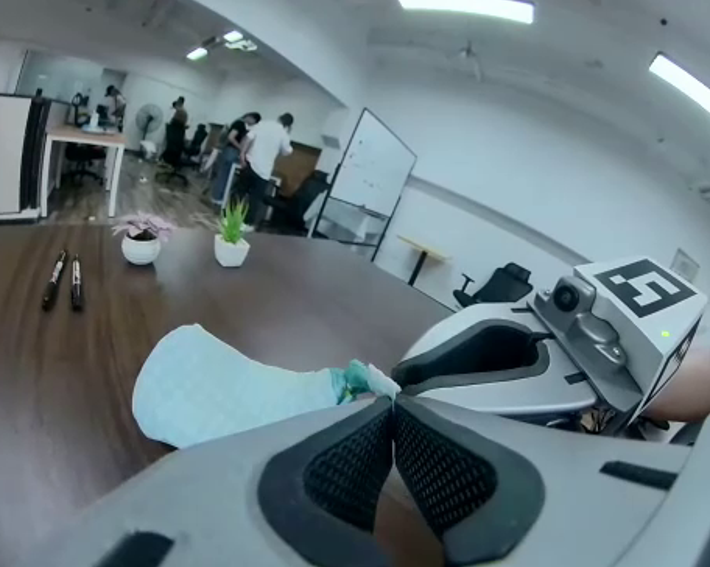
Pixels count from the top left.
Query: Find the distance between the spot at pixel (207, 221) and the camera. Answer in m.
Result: ~2.576m
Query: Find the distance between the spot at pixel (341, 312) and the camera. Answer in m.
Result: ~0.446m
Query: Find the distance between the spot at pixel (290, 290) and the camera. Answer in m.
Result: ~0.449m
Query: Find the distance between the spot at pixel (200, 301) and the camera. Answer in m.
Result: ~0.316m
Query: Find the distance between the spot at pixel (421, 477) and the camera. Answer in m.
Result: ~0.078m
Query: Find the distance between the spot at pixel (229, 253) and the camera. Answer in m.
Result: ~0.419m
